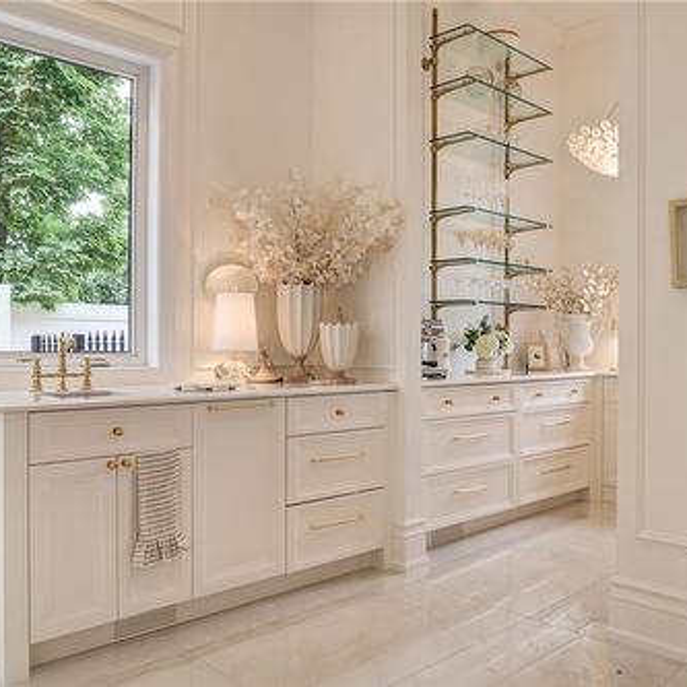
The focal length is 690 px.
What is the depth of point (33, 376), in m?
2.56
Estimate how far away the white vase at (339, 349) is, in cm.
324.2
